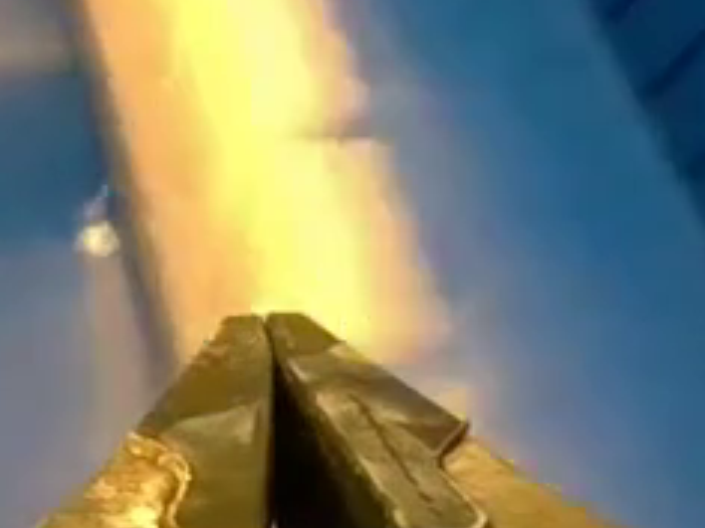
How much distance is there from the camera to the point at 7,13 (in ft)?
0.939

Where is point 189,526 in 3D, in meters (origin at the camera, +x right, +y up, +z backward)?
(-0.010, -0.017, -0.061)

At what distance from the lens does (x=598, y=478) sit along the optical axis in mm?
293

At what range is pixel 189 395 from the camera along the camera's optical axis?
8.2 cm

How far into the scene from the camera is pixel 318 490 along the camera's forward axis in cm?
8.4

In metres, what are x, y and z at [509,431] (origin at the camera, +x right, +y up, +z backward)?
(0.043, -0.047, -0.292)

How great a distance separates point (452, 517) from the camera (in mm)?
66

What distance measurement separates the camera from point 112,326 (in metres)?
0.264

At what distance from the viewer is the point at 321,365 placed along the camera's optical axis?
9.2cm

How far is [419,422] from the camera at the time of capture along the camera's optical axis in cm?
8.0

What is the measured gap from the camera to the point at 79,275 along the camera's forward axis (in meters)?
0.268
